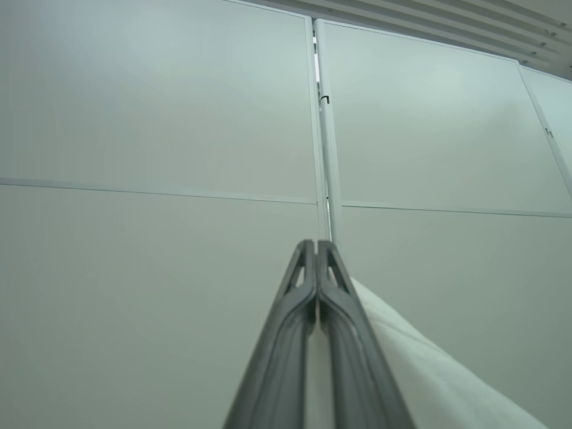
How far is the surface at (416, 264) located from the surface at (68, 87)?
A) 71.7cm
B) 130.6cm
A

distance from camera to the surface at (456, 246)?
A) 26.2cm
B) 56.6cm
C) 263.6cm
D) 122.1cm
B

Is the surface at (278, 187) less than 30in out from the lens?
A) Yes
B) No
A

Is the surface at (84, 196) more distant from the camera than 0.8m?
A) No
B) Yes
A

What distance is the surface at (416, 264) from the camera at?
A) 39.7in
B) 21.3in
B

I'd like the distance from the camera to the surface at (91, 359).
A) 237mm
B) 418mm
B

